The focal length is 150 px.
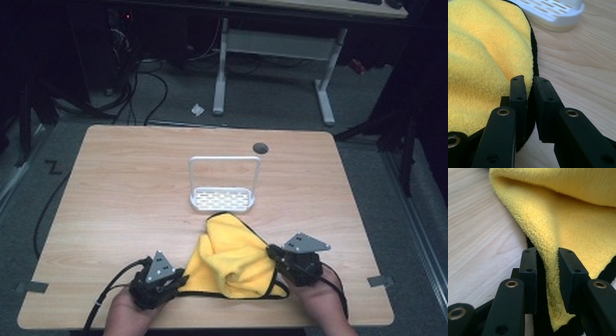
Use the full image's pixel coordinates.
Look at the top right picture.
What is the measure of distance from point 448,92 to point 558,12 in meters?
0.187

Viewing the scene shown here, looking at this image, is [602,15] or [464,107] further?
[602,15]

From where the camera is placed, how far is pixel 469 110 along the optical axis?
10.7cm

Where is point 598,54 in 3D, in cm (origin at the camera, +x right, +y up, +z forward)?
(8.4, 3.8, 20.3)

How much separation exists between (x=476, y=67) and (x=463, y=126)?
0.155 ft

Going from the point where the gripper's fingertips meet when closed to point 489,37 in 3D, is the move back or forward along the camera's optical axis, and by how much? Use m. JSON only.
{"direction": "forward", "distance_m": 0.049}

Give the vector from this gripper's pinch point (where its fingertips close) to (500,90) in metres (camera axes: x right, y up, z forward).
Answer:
(-0.022, 0.001, 0.003)

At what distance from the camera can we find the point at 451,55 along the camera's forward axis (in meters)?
0.120

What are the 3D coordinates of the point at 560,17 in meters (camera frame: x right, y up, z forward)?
(0.036, 0.085, 0.198)

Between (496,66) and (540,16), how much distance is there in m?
0.117

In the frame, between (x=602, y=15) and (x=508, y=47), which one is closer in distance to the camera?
(x=508, y=47)

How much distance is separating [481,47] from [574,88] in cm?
10.6

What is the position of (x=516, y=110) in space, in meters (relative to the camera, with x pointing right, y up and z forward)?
(-0.008, -0.014, 0.078)

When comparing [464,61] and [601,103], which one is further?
[601,103]

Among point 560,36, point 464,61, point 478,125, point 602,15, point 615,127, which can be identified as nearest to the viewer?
point 478,125

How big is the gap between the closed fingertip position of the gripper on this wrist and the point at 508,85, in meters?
0.020

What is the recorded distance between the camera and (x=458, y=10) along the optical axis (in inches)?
6.73

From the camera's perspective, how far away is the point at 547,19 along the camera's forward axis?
20.6cm

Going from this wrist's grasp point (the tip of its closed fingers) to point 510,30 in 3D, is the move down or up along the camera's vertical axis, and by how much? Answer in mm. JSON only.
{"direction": "up", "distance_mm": 65}

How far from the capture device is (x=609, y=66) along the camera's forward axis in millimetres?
195

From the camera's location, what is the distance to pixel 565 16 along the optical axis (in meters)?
0.197

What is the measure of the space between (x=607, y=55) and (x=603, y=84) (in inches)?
1.92

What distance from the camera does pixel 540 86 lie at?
0.093 meters

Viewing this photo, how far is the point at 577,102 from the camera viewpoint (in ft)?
0.528

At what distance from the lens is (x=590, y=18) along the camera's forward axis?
24.5cm

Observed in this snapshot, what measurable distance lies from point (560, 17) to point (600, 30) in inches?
2.80

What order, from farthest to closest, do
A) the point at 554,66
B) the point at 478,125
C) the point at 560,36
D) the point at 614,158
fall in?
the point at 560,36
the point at 554,66
the point at 478,125
the point at 614,158
